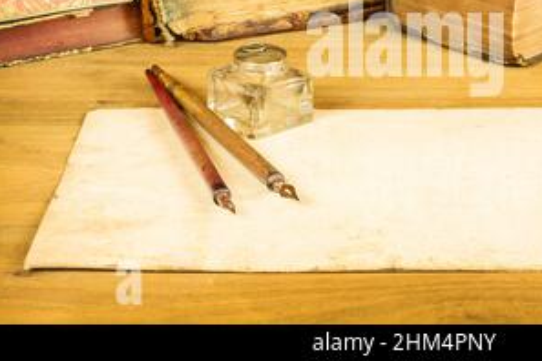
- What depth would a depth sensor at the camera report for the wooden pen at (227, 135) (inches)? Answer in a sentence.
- The depth is 41.5 inches.
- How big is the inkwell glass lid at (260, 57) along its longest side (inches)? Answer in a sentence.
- I'd say 1.1 inches.
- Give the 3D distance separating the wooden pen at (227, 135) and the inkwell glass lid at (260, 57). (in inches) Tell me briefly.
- Looks like 2.9 inches.
